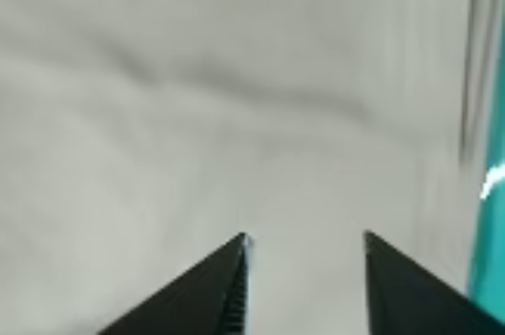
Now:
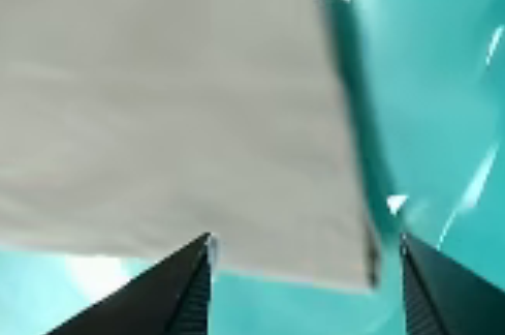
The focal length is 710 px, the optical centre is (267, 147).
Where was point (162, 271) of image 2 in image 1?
on the gripper
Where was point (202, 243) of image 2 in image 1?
on the gripper
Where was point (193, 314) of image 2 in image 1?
on the gripper
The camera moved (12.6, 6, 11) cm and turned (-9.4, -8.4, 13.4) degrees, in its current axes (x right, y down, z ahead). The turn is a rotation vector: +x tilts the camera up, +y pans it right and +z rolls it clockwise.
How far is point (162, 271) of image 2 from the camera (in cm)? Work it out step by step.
In image 1: it moves with the camera, so can't triangulate
Depth ~ 14.0 cm
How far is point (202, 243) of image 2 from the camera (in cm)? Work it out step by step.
In image 1: it moves with the camera, so can't triangulate
Depth ~ 15.9 cm
